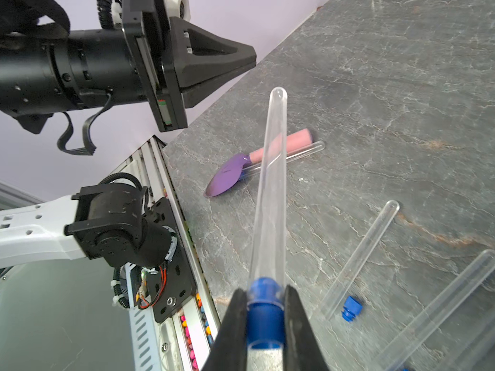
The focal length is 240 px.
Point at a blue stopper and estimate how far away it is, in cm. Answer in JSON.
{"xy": [265, 313], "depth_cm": 8.2}
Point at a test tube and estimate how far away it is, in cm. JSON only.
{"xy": [415, 334], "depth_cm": 22.1}
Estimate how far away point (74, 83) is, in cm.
16.9
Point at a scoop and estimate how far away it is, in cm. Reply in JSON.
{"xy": [298, 140], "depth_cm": 37.3}
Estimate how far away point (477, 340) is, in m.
0.202
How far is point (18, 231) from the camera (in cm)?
26.1
